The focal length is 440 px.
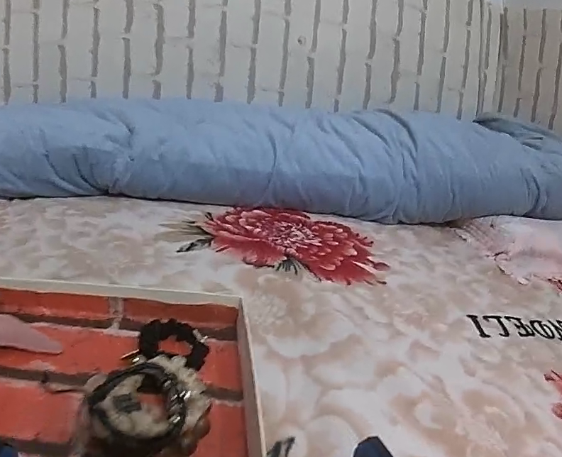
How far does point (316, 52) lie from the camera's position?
112.8 cm

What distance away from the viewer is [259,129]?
0.810 m

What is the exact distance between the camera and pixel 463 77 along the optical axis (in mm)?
1232

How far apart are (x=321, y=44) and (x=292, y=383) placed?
1.003 m

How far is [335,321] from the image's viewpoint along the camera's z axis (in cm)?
42.9

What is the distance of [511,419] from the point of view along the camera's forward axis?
0.346 meters

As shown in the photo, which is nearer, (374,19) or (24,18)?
(24,18)

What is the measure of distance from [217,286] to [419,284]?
0.285m

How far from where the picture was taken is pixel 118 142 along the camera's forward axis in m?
0.708

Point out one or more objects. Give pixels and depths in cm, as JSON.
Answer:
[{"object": "shallow white-rimmed tray", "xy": [257, 419], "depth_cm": 26.7}, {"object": "rolled blue quilt", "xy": [169, 164], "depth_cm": 71.2}, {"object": "black scrunchie", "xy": [179, 331], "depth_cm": 36.9}]

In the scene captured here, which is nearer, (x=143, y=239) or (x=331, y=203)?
(x=143, y=239)

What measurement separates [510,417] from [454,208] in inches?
20.64

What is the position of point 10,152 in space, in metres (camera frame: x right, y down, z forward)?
(-0.450, -0.152, 0.646)

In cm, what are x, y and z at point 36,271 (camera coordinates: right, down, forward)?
(-27.9, 4.2, 44.7)

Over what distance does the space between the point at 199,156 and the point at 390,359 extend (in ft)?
1.573

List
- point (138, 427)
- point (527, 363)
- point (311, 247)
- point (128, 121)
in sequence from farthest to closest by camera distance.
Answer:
1. point (128, 121)
2. point (311, 247)
3. point (527, 363)
4. point (138, 427)

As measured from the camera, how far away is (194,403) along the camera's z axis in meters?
0.258

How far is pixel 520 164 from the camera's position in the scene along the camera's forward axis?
81.0cm
